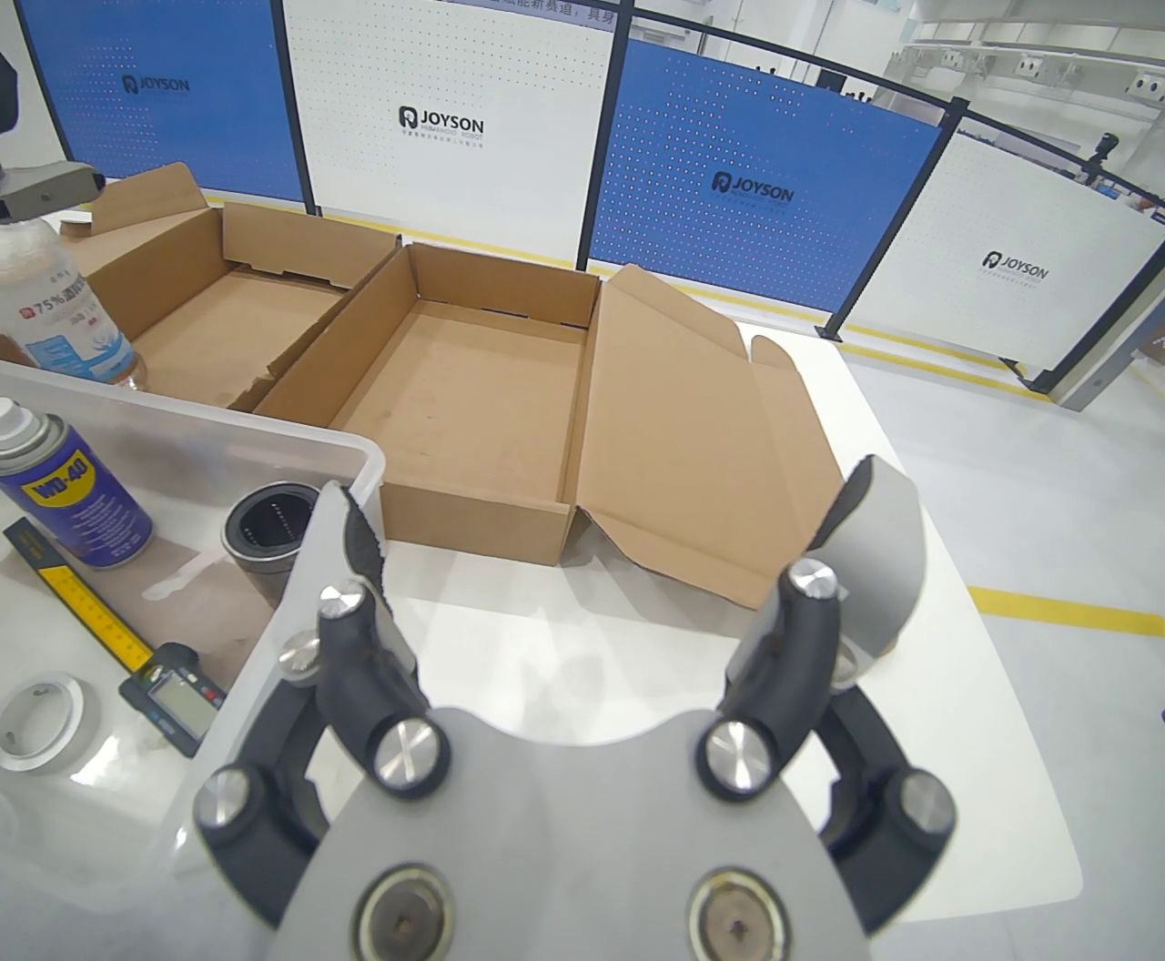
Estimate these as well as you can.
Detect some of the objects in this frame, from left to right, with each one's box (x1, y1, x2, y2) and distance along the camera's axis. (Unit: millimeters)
open cardboard box: [62, 164, 400, 410]; 436 mm
black cylindrical container: [222, 481, 319, 608]; 230 mm
open cardboard box: [257, 244, 842, 607]; 410 mm
white partition panel: [284, 0, 612, 266]; 1954 mm
blue partition panel: [590, 41, 937, 311]; 1985 mm
white partition panel: [851, 136, 1165, 369]; 2015 mm

